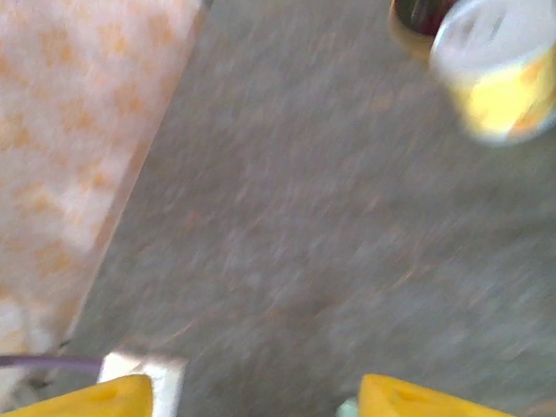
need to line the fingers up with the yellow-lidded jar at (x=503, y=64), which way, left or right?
right
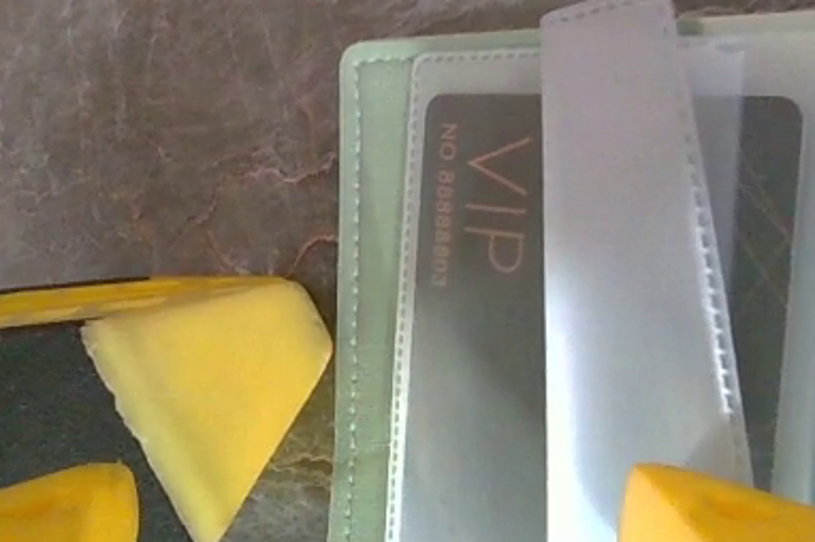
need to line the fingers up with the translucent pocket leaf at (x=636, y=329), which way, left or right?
right
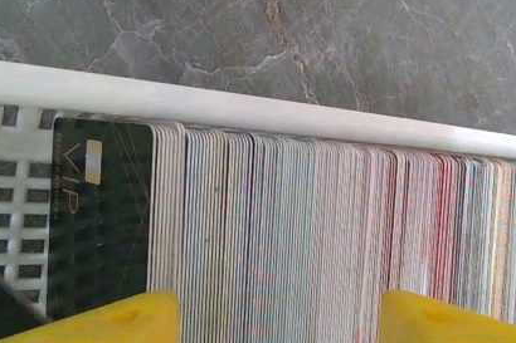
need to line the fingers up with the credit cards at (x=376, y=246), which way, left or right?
right
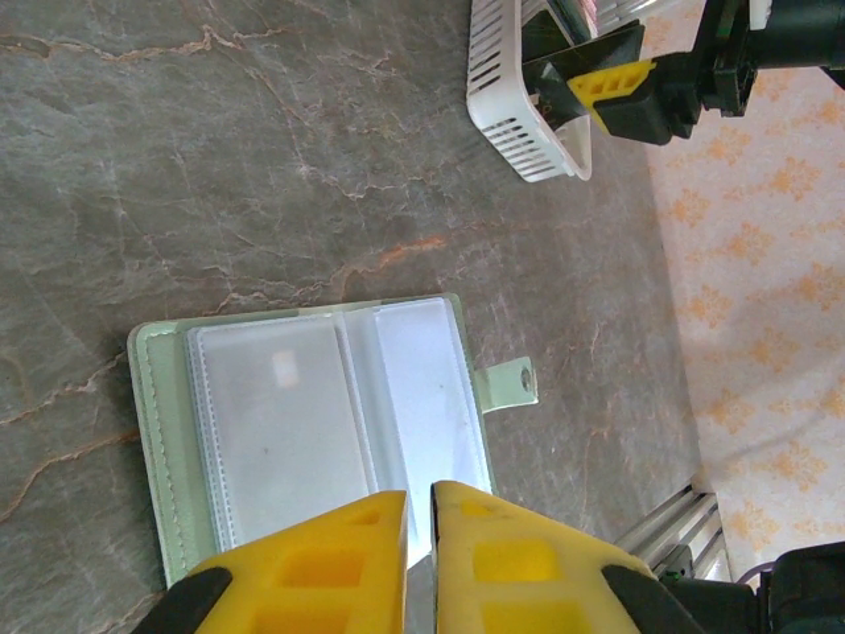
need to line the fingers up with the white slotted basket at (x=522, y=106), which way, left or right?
right
